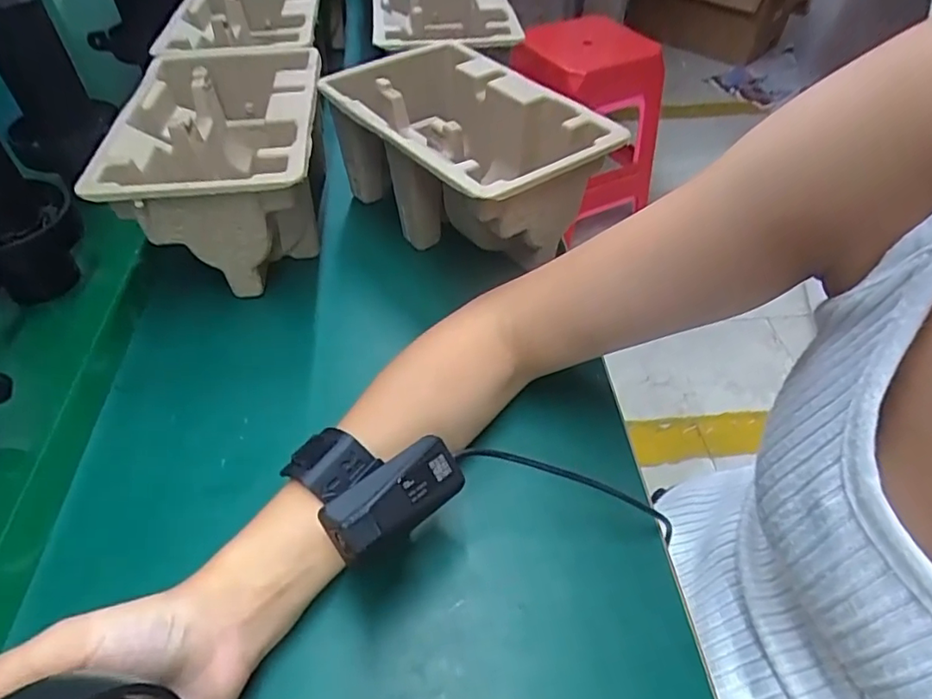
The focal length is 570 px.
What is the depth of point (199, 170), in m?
0.43
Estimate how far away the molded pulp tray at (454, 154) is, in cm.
49.2
